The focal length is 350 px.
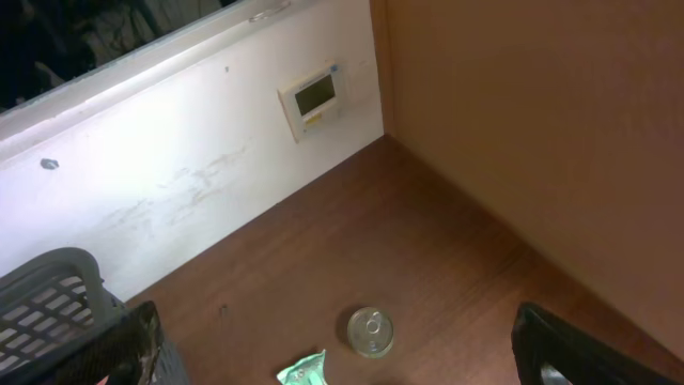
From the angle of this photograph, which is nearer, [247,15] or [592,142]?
[592,142]

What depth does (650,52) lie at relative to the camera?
1.063 feet

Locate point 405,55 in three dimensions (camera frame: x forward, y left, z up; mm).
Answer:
(636, -123, 250)

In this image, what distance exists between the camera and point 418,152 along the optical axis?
0.793m

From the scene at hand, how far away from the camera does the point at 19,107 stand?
39.7 cm

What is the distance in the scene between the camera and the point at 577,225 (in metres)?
0.518

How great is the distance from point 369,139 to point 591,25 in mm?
528

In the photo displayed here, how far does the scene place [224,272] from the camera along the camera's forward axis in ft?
2.312

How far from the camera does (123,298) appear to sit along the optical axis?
0.697m

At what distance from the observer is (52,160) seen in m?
0.460

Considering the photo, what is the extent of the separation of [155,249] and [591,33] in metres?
0.743

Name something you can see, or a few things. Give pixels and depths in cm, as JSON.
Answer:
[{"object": "can", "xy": [370, 330], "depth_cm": 56.2}]

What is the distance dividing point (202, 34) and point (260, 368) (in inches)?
20.66

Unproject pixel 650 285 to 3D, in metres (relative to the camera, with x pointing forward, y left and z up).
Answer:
(0.472, -0.428, -0.129)

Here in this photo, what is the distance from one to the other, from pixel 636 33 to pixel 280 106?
0.487 meters

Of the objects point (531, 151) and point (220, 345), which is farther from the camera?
point (220, 345)

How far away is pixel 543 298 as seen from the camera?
579 millimetres

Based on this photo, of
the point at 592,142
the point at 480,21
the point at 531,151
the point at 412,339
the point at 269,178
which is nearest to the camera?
the point at 592,142
